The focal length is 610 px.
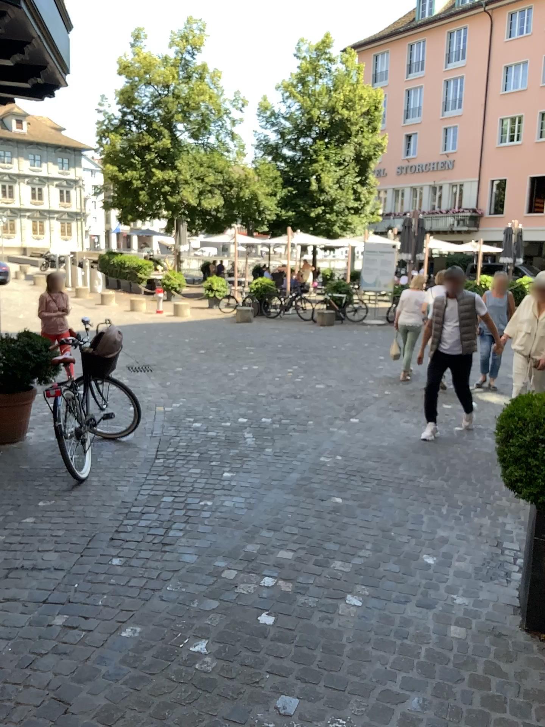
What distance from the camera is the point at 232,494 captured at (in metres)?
4.45

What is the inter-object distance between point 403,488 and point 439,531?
29.8 inches

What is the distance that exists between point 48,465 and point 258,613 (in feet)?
8.83

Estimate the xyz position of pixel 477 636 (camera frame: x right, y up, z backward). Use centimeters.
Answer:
(92, -124, -276)

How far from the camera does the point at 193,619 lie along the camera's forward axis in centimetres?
286

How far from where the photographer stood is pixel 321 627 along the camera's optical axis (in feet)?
9.20

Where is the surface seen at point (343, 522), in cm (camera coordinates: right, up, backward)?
(46, -106, -400)

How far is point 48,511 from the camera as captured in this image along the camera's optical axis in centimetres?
405

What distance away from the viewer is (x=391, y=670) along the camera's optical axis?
2520 mm

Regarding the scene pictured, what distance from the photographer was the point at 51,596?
3014 millimetres

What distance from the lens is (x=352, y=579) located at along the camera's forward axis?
3.25m

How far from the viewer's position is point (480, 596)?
3.11 meters

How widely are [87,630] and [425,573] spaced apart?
1.77 metres

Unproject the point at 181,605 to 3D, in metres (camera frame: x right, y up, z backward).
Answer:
(-0.45, -1.19, -2.97)

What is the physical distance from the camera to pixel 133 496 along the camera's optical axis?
171 inches
